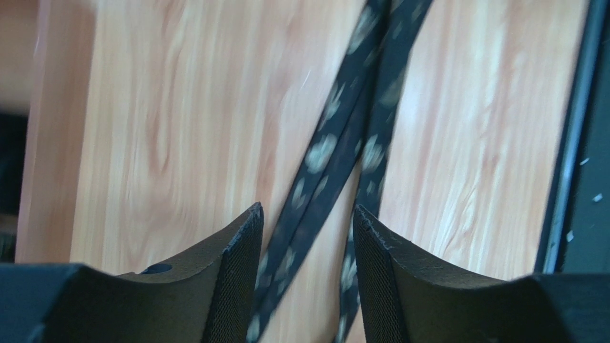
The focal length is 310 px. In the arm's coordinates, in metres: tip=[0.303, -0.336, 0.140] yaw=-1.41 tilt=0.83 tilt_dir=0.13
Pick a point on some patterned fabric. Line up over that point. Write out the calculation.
Patterned fabric: pixel (352, 134)
Going straight down, the gripper lands at: (304, 189)
Gap right in the picture ≈ 0.042 m
Gap up in the picture ≈ 0.049 m
Picture right, in the arm's axes = (cos(yaw), sin(yaw)) = (cos(-1.41), sin(-1.41)) = (0.160, -0.987)
Picture up, in the arm's axes = (-sin(yaw), cos(yaw)) = (0.987, 0.160)
Move = gap right × picture right + gap up × picture up = 0.042 × (0.160, -0.987) + 0.049 × (0.987, 0.160) = (0.055, -0.034) m
Goal = tip + move = (0.303, -0.336) + (0.055, -0.034) = (0.358, -0.370) m
Distance to move = √(0.055² + (-0.034)²) = 0.065 m
Lined up already (within 0.02 m)? 0.065 ≥ 0.02, so no
